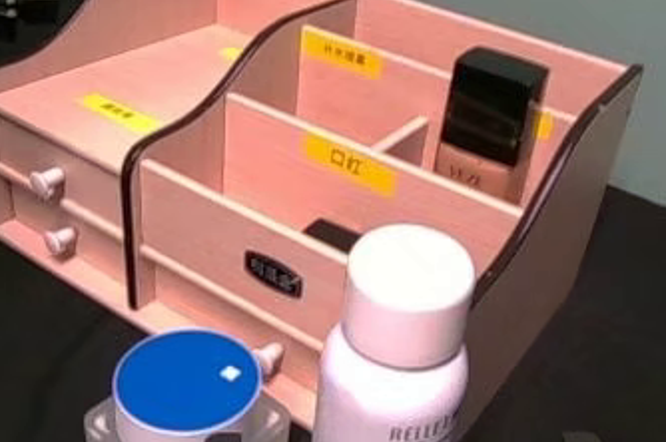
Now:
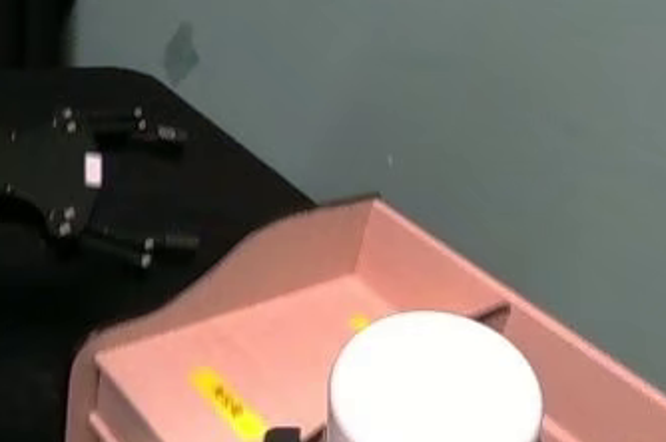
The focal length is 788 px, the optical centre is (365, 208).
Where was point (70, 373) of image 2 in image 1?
out of view
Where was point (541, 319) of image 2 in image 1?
out of view
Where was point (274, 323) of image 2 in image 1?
[148, 60]
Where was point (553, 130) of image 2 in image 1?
out of view
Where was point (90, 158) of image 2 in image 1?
out of view
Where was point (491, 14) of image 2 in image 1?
out of view
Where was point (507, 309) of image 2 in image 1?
out of view
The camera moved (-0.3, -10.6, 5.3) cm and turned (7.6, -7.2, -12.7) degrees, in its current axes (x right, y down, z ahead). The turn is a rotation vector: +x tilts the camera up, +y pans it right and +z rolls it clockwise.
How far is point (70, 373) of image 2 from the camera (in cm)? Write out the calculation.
Match in image 1: out of view, so can't triangulate
Estimated depth ≈ 36.5 cm
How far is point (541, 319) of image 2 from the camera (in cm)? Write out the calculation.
Match in image 1: out of view, so can't triangulate
Estimated depth ≈ 39.3 cm
